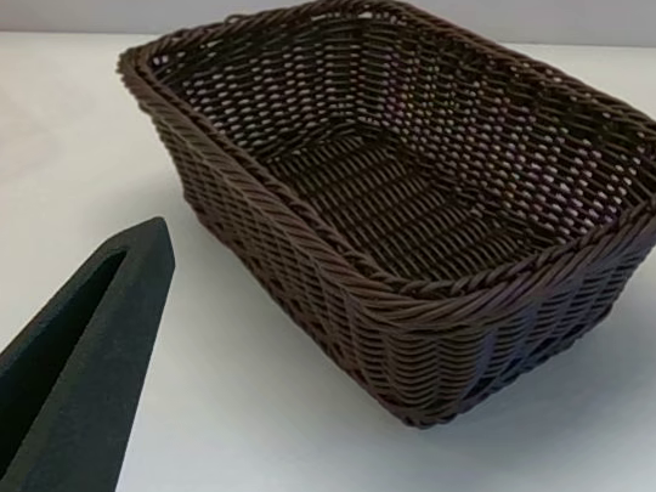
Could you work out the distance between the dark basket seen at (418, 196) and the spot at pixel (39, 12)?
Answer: approximately 41.6 centimetres
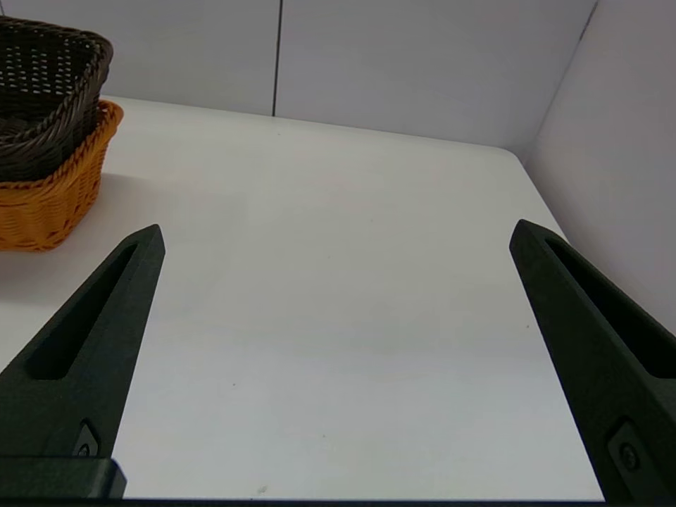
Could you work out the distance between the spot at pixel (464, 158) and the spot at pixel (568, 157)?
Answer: approximately 11.9 centimetres
